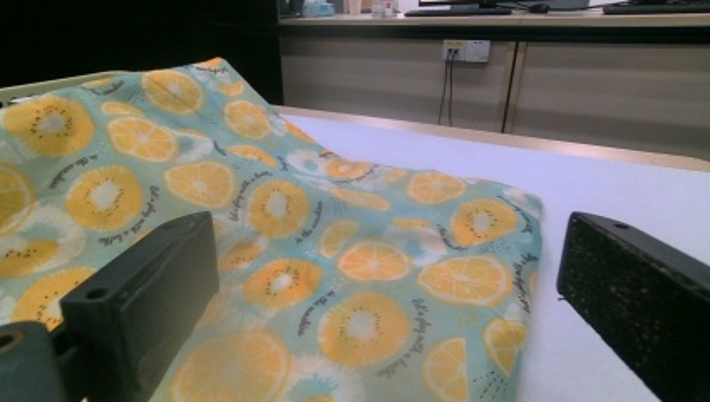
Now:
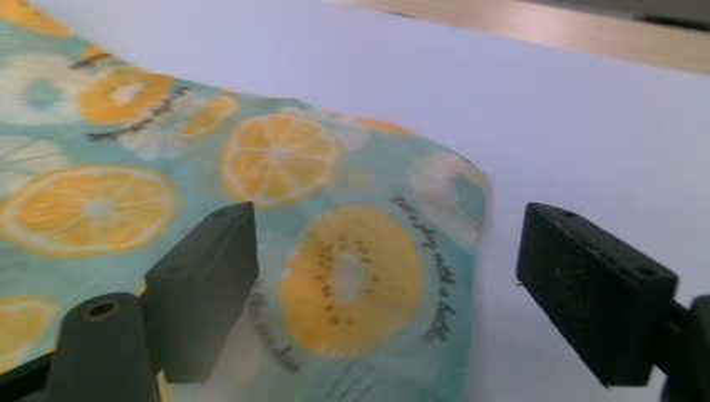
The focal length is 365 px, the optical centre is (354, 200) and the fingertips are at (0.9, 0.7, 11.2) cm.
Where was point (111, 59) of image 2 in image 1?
[333, 154]
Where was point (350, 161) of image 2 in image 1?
[473, 187]
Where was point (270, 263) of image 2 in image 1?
[442, 222]
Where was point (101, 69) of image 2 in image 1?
[330, 158]
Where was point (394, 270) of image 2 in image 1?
[504, 216]
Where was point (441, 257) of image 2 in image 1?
[524, 214]
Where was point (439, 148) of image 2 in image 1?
[513, 186]
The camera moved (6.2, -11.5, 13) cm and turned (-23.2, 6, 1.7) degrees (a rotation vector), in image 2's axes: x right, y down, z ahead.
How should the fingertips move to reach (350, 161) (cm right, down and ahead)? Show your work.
In image 1: (473, 187)
Lens distortion: small
Without the rotation = (473, 187) rotated by (23.2, -6, -1.7) degrees = (439, 27)
Parallax in y = 27 - 161 = -134 px
Pixels from centre = 27 - 200 = -173 px
Depth = (focal length * move down - pixels from centre * move ahead) / parallax = (365 * (-11.5) - (-173) * 13) / (-134) = (-4197.5 - (-2249)) / (-134) = -1948.5 / (-134) = 14.5 cm
Right of the camera = (x - centre x) * depth / focal length = (350 - 354) * 14.5 / 365 = -0.2 cm
Down from the camera = (y - centre y) * depth / focal length = (161 - 200) * 14.5 / 365 = -1.5 cm
Offset = (right, down, depth) - fingertips = (-0.2, -1.5, 14.5) - (0.9, 0.7, 11.2) = (-1.1, -2.2, 3.3) cm
Would closing now pinch that exact spot? no
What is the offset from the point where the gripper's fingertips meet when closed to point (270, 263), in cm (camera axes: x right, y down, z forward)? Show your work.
In image 1: (442, 222)
Lens distortion: small
Without the rotation = (442, 222) rotated by (23.2, -6, -1.7) degrees = (404, 68)
Parallax in y = 68 - 263 = -195 px
Pixels from centre = 68 - 200 = -132 px
Depth = (focal length * move down - pixels from centre * move ahead) / parallax = (365 * (-11.5) - (-132) * 13) / (-195) = (-4197.5 - (-1716)) / (-195) = -2481.5 / (-195) = 12.7 cm
Right of the camera = (x - centre x) * depth / focal length = (270 - 354) * 12.7 / 365 = -2.9 cm
Down from the camera = (y - centre y) * depth / focal length = (263 - 200) * 12.7 / 365 = 2.2 cm
Offset = (right, down, depth) - fingertips = (-2.9, 2.2, 12.7) - (0.9, 0.7, 11.2) = (-3.8, 1.5, 1.5) cm
Would closing now pinch that exact spot? no
